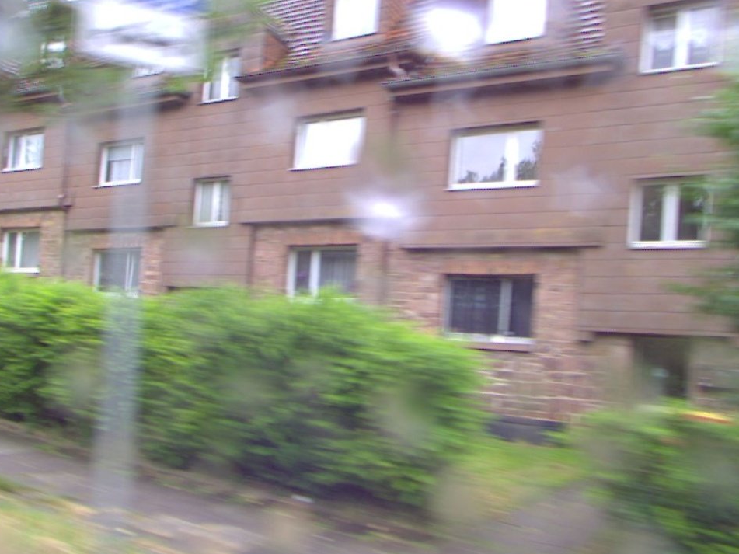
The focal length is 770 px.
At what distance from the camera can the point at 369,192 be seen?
50.4ft

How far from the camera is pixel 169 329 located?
705cm

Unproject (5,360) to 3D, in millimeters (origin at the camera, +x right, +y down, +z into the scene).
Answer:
(-3991, 881, 8154)

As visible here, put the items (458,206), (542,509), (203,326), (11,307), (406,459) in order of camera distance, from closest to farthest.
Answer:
1. (406,459)
2. (203,326)
3. (542,509)
4. (11,307)
5. (458,206)

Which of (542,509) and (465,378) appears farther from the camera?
(542,509)

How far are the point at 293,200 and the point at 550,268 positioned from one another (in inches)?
220

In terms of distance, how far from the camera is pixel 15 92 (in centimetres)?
417

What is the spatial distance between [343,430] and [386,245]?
845 centimetres

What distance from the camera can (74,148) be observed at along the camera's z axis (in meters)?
19.7

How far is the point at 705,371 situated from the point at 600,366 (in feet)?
5.26

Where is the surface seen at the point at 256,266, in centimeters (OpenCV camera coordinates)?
(-248, -21, 1666)

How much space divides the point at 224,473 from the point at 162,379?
1041 millimetres

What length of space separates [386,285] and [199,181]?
5539 mm

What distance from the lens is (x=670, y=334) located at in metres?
12.4

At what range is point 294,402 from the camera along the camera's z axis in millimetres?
6350

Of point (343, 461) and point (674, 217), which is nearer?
point (343, 461)

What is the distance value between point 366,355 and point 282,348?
2.55 feet

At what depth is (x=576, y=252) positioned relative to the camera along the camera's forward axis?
1341 centimetres

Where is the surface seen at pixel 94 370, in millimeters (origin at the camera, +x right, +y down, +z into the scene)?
(-2759, 898, 7491)

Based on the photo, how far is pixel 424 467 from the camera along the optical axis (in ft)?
19.7

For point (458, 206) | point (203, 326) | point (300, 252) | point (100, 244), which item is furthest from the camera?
point (100, 244)

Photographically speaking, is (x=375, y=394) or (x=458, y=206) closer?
(x=375, y=394)

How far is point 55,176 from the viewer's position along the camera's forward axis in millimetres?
19976
